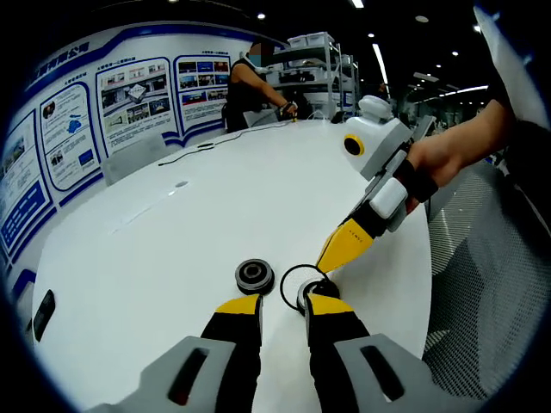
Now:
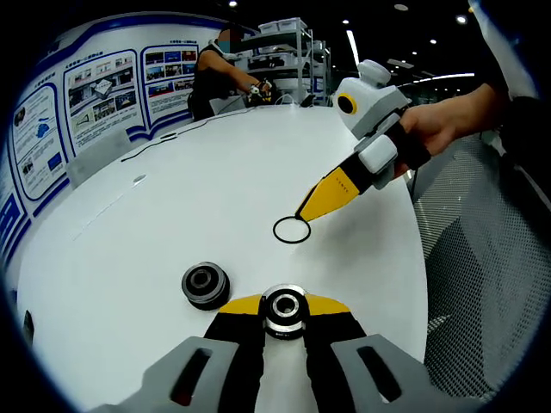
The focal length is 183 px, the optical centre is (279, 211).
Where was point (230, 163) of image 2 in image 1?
[269, 178]
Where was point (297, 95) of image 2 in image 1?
[327, 110]
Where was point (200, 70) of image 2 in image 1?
[233, 83]
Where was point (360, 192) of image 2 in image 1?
moved
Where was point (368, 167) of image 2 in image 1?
moved
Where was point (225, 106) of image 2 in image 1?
[259, 119]
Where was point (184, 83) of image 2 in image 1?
[217, 93]
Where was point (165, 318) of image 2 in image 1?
[215, 303]
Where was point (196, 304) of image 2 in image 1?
[245, 290]
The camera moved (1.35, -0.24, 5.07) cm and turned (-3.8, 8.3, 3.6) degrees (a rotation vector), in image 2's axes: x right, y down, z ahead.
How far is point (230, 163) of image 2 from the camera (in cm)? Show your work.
Same point in image 1: (269, 178)
Lens distortion: small
Without the rotation = (269, 178) rotated by (3.8, -8.3, -3.6) degrees = (239, 166)
Shift in x = 239 − 230 = 9 px, too small to triangulate
Depth by eye ≈ 37.8 cm
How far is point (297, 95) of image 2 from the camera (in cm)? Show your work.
Same point in image 1: (327, 110)
Lens distortion: too large to triangulate
Depth by eye ≈ 205.2 cm
